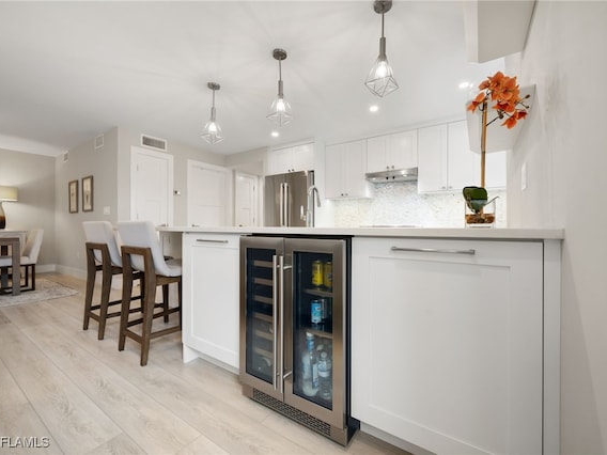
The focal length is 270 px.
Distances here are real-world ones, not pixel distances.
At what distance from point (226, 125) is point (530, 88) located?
3.84 metres

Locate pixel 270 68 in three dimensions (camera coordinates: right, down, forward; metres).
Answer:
(-0.30, -1.51, 2.60)

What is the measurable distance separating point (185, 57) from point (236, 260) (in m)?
2.06

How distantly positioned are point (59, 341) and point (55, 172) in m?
5.26

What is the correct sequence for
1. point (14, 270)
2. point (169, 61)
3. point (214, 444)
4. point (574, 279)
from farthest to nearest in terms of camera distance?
point (14, 270), point (169, 61), point (214, 444), point (574, 279)

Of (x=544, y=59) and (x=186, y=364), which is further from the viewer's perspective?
(x=186, y=364)

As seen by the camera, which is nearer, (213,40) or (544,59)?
(544,59)

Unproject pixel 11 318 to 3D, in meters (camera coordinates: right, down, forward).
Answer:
(-2.85, 0.90, 2.82)

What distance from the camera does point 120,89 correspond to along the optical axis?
3070mm

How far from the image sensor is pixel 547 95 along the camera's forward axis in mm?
886

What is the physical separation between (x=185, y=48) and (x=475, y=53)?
2.23 meters

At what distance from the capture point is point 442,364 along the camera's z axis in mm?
913

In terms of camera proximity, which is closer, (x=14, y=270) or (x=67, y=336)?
(x=67, y=336)

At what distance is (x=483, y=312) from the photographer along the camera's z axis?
0.84 meters

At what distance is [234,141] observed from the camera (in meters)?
4.87

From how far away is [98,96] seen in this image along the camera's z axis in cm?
326

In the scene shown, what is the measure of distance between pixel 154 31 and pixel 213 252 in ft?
6.07

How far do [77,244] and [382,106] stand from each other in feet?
18.6

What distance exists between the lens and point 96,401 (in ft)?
4.83

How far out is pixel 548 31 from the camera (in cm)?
86

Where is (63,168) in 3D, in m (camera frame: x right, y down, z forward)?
(-4.72, -1.17, 5.62)

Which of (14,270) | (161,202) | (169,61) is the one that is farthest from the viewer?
(161,202)

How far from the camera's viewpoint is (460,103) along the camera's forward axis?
3095 millimetres
